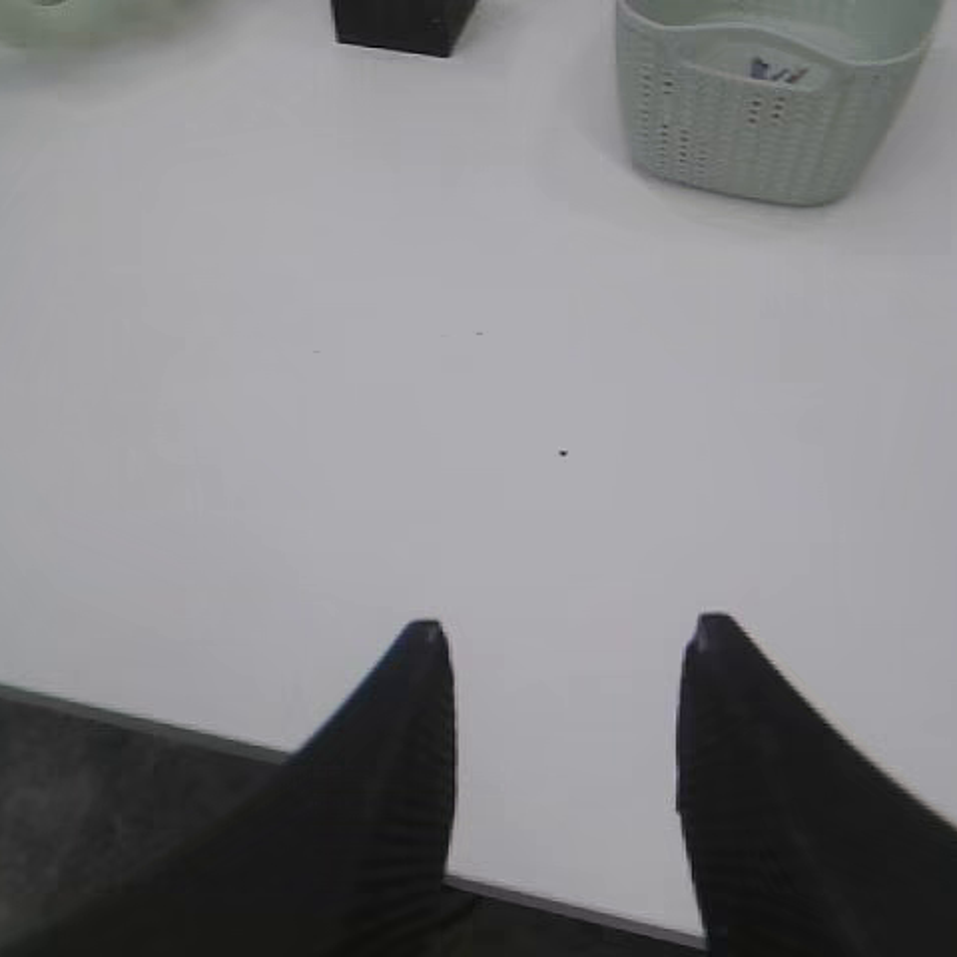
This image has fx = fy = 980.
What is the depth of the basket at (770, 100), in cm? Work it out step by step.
True size ≈ 13.2 cm
Edges: (623, 102), (902, 102)
Apparent size = 902 − 623 = 279 px
Distance = focal length × true size / apparent size = 980 × 13.2 / 279 = 46.4 cm
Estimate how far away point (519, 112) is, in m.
0.554
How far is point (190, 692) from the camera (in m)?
0.349
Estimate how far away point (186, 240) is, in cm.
48.5
